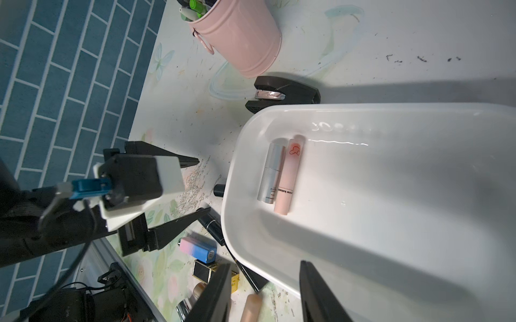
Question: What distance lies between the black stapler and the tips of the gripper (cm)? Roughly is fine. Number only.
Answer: 22

